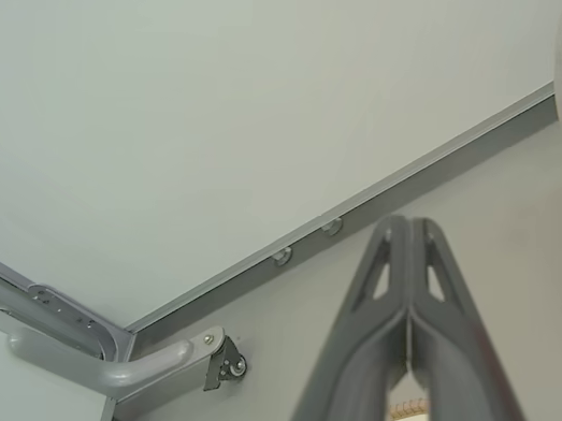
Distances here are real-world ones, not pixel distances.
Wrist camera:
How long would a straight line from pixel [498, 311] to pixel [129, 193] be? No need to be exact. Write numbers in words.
fifty-two centimetres
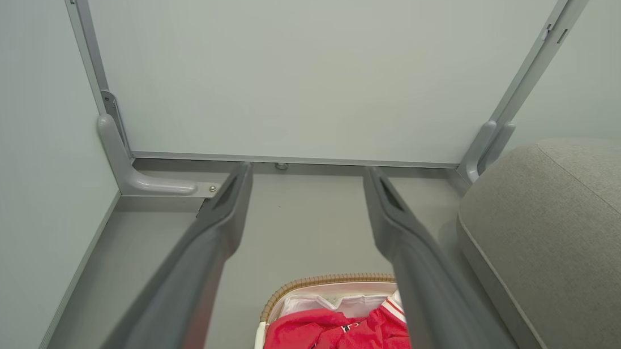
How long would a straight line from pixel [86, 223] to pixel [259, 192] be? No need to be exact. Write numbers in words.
thirty-eight centimetres
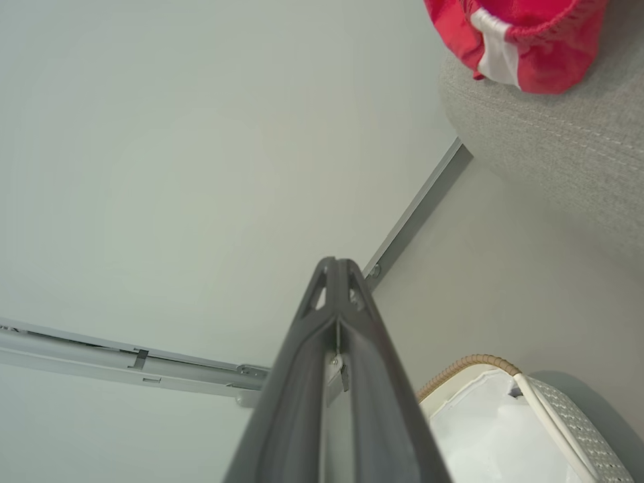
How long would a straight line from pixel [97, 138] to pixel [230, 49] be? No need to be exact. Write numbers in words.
twenty-seven centimetres
